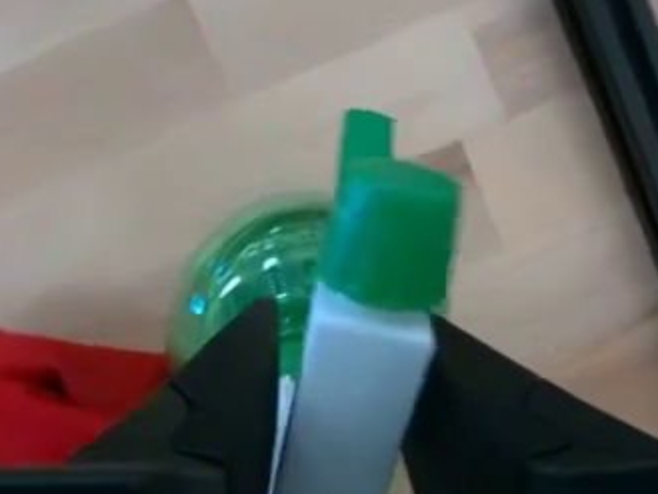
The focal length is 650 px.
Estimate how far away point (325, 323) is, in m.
0.07
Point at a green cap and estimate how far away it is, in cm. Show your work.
Position in the image: (391, 239)
Edge pixels: (378, 306), (406, 163)
Size in pixels = √((406 − 378)² + (306 − 163)²) = 146 px
Physical size ≈ 1.6 cm
Depth = focal length × physical size ÷ size in pixels = 650 × 1.6 ÷ 146 = 7.1 cm
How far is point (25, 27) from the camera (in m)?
0.24
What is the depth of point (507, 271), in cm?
23.6
